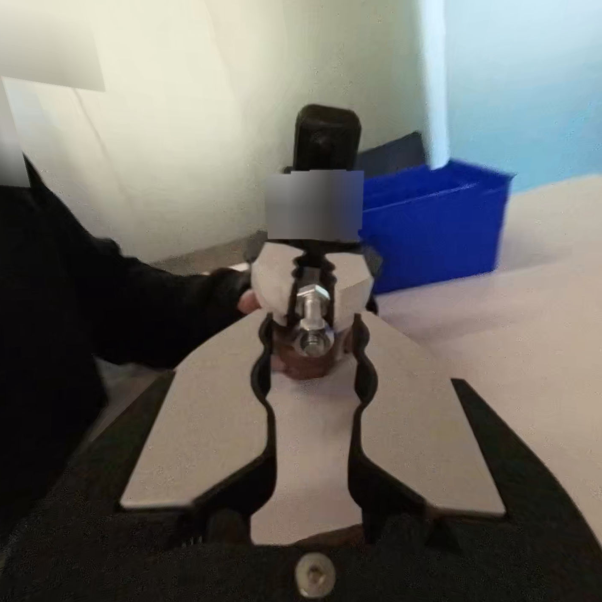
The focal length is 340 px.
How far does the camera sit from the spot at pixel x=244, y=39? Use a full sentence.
The z-distance from the camera to the spot at pixel x=244, y=39 is 118.8 centimeters.
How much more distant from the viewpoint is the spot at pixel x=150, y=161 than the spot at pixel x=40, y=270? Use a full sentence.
The spot at pixel x=150, y=161 is more remote from the camera than the spot at pixel x=40, y=270 by 102.2 centimeters.
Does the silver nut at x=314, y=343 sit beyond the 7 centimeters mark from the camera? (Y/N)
Y
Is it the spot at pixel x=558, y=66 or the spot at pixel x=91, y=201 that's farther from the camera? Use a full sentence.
Measured from the camera, the farther of the spot at pixel x=558, y=66 and the spot at pixel x=91, y=201 is the spot at pixel x=91, y=201.
